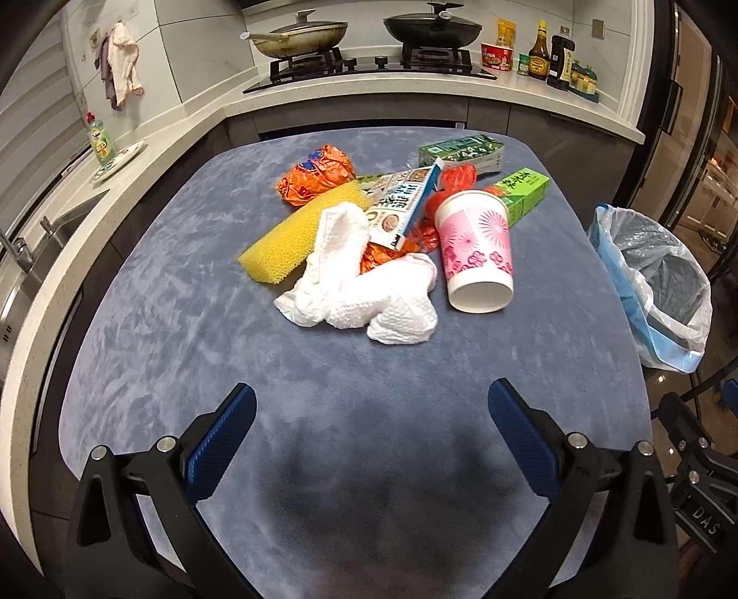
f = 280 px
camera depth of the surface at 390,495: 153 mm
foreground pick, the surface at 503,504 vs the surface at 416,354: The surface at 503,504
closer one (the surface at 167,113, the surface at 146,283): The surface at 146,283
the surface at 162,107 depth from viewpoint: 544 mm
